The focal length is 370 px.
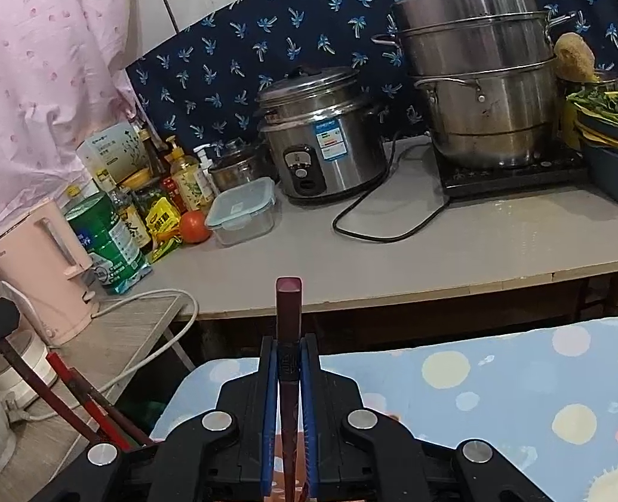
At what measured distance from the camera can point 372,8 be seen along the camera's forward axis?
2.454ft

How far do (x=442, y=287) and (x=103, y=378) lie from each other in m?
0.48

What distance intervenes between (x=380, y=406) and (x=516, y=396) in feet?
0.47

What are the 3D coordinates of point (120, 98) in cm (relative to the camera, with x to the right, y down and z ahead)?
(-57.7, -47.8, 96.8)

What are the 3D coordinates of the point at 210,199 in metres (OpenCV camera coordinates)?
(-0.263, -0.140, 0.963)

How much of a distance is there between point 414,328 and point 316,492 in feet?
1.67

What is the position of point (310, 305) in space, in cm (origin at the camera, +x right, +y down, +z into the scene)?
(0.3, 7.5, 50.5)

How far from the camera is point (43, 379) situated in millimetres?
444

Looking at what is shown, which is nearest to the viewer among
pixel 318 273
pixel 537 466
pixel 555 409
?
pixel 537 466

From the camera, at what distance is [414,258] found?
515 millimetres

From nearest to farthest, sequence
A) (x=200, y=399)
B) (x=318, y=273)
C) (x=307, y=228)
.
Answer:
(x=200, y=399)
(x=318, y=273)
(x=307, y=228)

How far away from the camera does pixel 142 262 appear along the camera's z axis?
76.5cm

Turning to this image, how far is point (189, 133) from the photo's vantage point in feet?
3.56

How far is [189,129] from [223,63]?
0.830 ft

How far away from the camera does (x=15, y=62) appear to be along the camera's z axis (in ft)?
2.05

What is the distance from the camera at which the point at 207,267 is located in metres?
0.70

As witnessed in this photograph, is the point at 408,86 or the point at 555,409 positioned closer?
the point at 555,409

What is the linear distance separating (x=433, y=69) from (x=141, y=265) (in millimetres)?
698

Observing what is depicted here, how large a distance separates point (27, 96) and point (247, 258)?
2.355 feet

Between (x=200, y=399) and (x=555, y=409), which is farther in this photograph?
(x=200, y=399)

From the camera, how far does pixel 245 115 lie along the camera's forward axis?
1.02m

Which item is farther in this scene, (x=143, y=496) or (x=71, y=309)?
(x=71, y=309)

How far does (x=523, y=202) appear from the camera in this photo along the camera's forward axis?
0.54m
